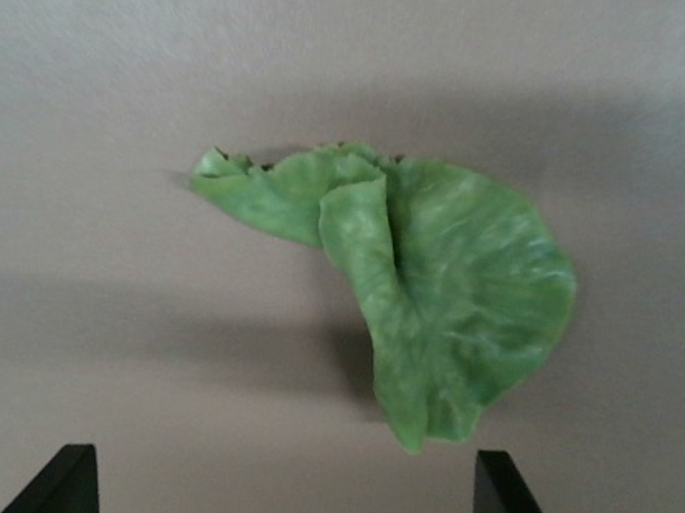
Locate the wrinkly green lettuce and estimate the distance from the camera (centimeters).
x=429, y=284, 23.7 centimeters
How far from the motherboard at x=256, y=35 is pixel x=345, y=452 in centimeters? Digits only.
not found
